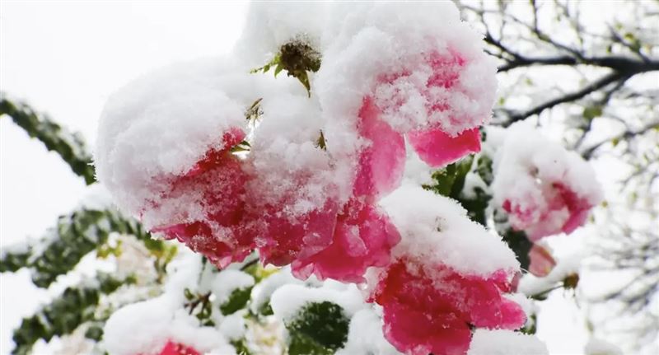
Along the camera's viewing axis, the pink flower cluster near x=325, y=222 is 25.9cm out.
